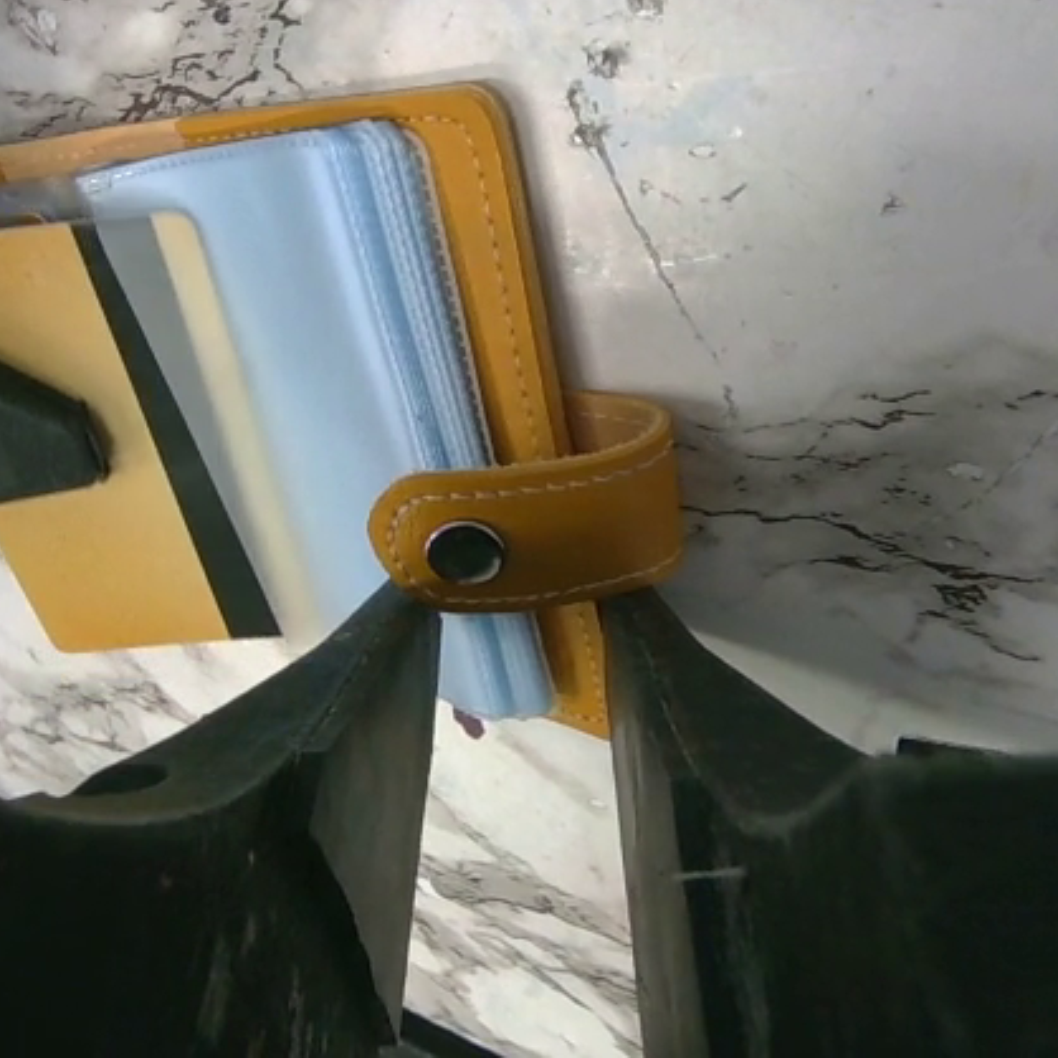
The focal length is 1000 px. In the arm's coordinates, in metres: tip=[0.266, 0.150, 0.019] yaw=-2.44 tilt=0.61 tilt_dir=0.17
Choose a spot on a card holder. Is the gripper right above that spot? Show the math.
Card holder: at (578, 502)
Going straight down, the gripper lands at: (520, 587)
Gap right in the picture ≈ 0.016 m
Gap up in the picture ≈ 0.026 m
Picture right, in the arm's axes = (cos(yaw), sin(yaw)) = (cos(-2.44), sin(-2.44)) = (-0.764, -0.645)
Picture up, in the arm's axes = (-sin(yaw), cos(yaw)) = (0.645, -0.764)
Move = gap right * picture right + gap up * picture up = 0.016 * (-0.764, -0.645) + 0.026 * (0.645, -0.764) = (0.005, -0.030) m
Target = tip + move = (0.266, 0.150) + (0.005, -0.030) = (0.271, 0.120) m
Distance to move = sqrt(0.005^2 + (-0.030)^2) = 0.030 m
Lined up (within 0.02 m)? 0.030 >= 0.02, so no
